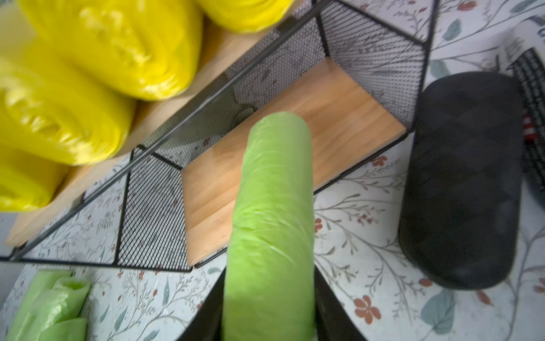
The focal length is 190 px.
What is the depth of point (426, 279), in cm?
15.0
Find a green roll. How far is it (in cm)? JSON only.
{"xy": [269, 276], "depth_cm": 7.0}
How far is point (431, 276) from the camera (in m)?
0.130
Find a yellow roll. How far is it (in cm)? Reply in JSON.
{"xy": [135, 41], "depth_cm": 6.8}
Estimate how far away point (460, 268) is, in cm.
12.2
